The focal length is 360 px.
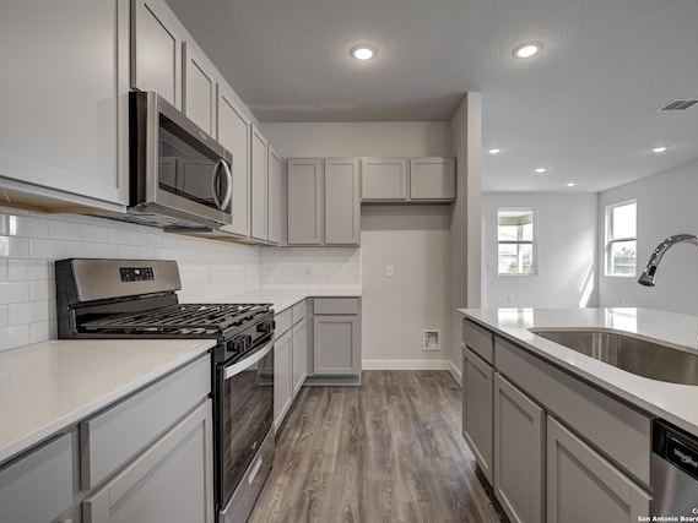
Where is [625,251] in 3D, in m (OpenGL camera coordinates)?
(5.29, 0.19, -6.87)

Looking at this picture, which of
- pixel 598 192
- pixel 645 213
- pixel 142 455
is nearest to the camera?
pixel 142 455

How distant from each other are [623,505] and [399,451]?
1581 millimetres

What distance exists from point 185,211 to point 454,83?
8.26 feet

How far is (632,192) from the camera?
6542mm

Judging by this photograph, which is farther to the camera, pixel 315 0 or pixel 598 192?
pixel 598 192

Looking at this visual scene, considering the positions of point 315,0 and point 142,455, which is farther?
point 315,0

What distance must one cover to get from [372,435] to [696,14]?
3291 mm

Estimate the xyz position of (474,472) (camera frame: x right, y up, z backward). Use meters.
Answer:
(0.70, -1.17, -2.00)

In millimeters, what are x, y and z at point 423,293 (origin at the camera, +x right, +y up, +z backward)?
(811, -344, -3895)

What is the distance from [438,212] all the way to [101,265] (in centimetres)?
316

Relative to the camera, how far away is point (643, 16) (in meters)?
2.17

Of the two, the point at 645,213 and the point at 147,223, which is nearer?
the point at 147,223

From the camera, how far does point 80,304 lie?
4.49ft

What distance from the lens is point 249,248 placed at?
141 inches

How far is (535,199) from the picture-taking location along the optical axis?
7538mm

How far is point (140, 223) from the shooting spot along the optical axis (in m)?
1.81

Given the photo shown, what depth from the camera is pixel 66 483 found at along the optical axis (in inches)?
26.7

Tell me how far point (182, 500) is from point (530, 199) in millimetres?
8038

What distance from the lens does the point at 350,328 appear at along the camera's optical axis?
333 cm

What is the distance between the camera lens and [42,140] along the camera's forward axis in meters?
0.95

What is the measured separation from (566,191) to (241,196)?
286 inches

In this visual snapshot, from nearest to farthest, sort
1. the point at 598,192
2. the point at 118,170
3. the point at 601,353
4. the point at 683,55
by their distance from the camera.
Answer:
the point at 118,170
the point at 601,353
the point at 683,55
the point at 598,192
